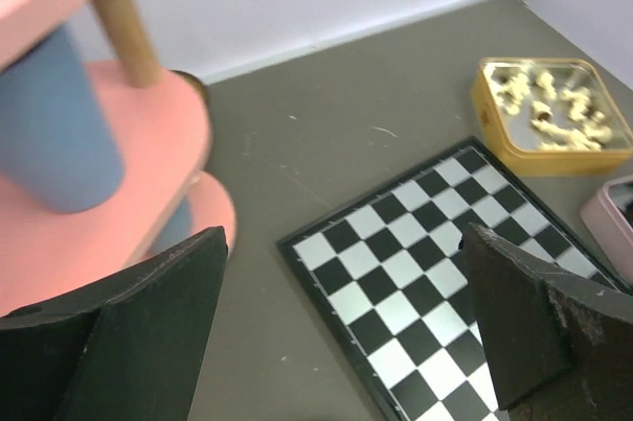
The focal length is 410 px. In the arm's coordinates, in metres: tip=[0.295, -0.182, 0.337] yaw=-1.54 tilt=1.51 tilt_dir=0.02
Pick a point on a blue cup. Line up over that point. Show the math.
Blue cup: at (59, 150)
Spot straight below the gripper: (324, 391)
Offset right in the image ≈ -0.162 m
Offset up in the image ≈ 0.079 m
Image right, in the arm's axes = (cos(yaw), sin(yaw)) = (cos(-1.54), sin(-1.54)) = (0.031, -1.000)
Image up, in the arm's axes = (-sin(yaw), cos(yaw)) = (1.000, 0.031)
Move = offset right · image right + offset up · image up = -0.162 · (0.031, -1.000) + 0.079 · (1.000, 0.031) = (0.074, 0.164) m
Goal = tip + move = (0.295, -0.182) + (0.074, 0.164) = (0.369, -0.018) m
Length of the move = √(0.074² + 0.164²) = 0.180 m
Lined up before moving (within 0.02 m)? 0.180 ≥ 0.02, so no
